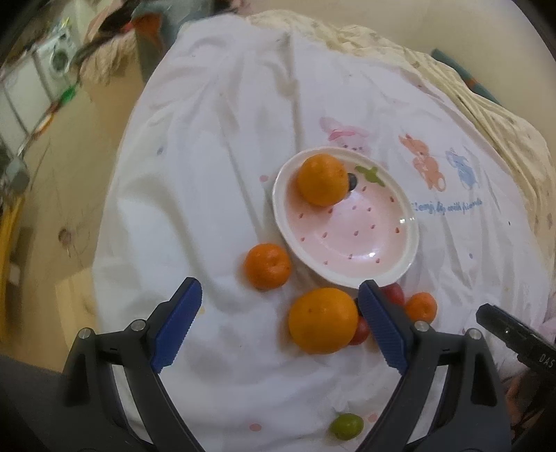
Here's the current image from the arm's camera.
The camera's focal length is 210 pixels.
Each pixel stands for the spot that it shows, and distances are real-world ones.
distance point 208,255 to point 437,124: 64.1 centimetres
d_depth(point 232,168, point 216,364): 9.6 centimetres
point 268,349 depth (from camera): 17.0 centimetres
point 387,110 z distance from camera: 39.2 centimetres
